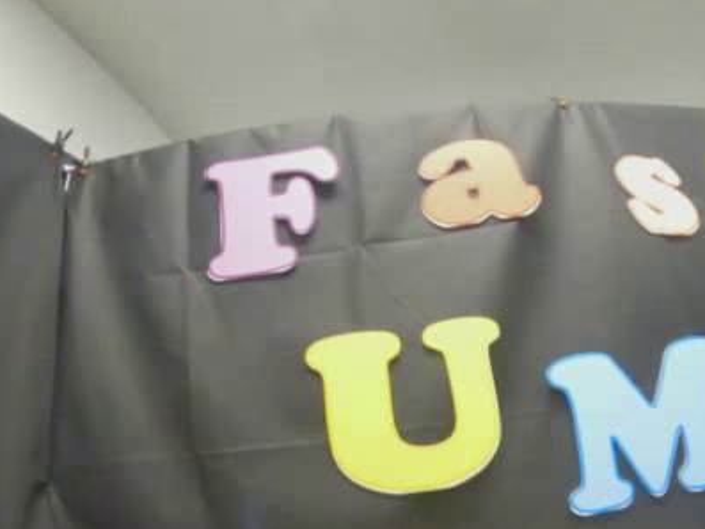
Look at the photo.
**How much greater is the camera distance to the spot at (579, 148) than to the spot at (64, 476), in feet? Round it. Number only.**
1

**Compare the depth of the spot at (379, 437) and the spot at (384, 142); which is closer to the camera?**
spot at (379, 437)

**Is the spot at (315, 70) at a shallower depth than the spot at (226, 212)? (Y/N)**
N.

